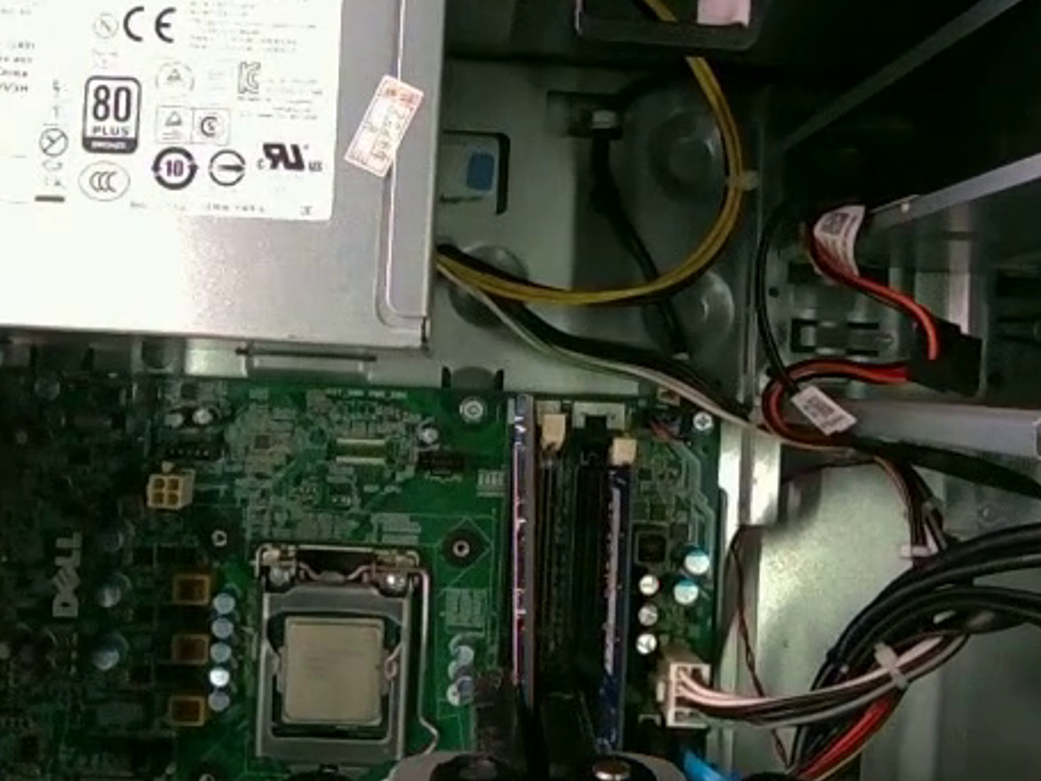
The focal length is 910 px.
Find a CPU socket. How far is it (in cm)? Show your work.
Location: (339, 637)
Endpoints: (261, 653), (412, 658)
Size in the image = sqrt((412 - 261)**2 + (658 - 653)**2) = 151 px
True size ~ 4.6 cm
Distance from the camera = focal length * true size / size in the image = 910 * 4.6 / 151 = 27.7 cm
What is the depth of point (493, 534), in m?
0.284
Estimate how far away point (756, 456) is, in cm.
29.2
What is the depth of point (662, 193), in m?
0.299
